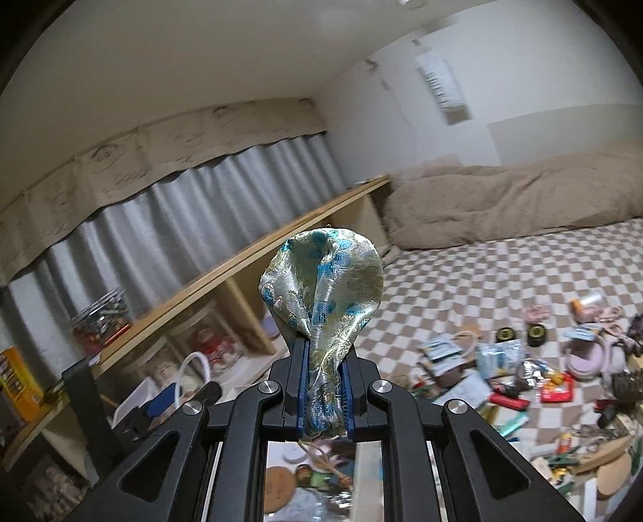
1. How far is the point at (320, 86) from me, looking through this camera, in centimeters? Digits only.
109.9
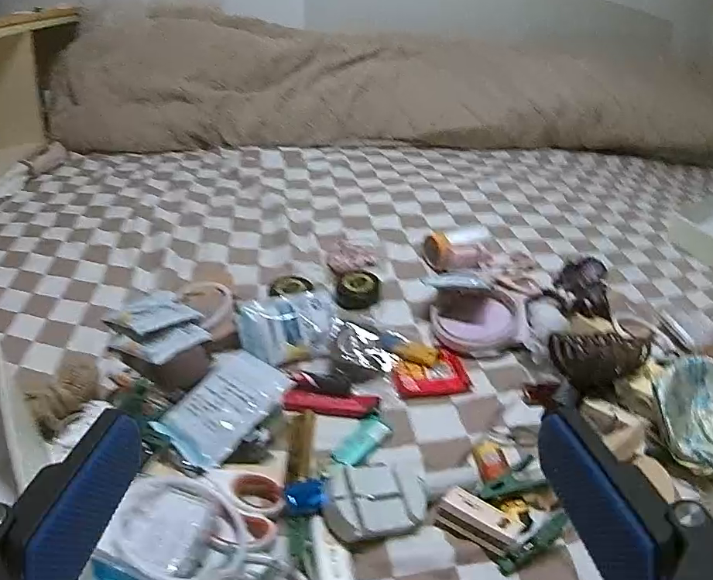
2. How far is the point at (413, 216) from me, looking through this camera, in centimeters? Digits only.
66.2
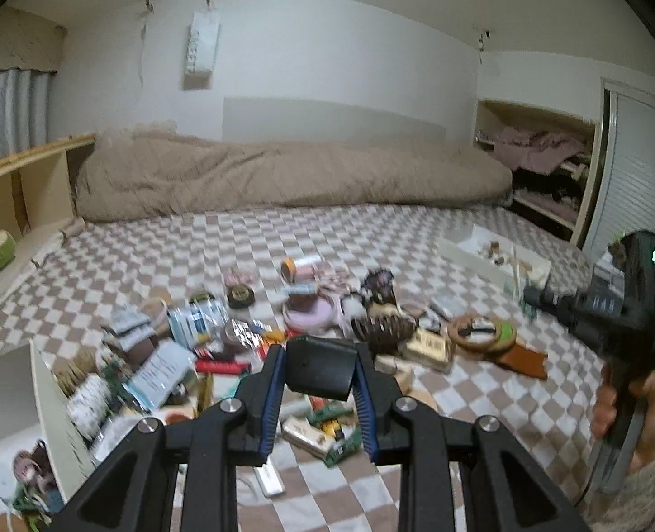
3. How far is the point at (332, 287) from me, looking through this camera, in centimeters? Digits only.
53.6
